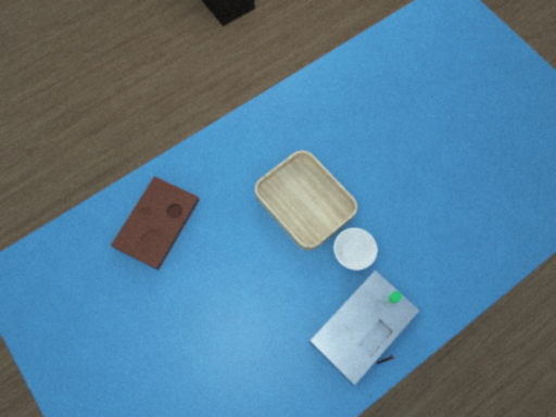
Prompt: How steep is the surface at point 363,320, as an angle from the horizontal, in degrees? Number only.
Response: 0

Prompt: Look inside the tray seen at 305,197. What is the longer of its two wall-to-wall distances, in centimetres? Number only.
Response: 16.5

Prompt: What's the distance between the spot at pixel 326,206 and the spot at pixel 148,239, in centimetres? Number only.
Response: 34.9

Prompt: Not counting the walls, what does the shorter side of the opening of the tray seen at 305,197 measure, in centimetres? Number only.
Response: 13.3

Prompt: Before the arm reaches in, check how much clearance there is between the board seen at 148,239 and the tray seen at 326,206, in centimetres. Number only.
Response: 11.1

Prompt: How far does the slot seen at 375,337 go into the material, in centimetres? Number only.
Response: 1.3

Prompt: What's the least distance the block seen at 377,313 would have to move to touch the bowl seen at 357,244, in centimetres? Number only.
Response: 1.3

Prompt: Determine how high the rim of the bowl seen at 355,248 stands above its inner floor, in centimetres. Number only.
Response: 2.2

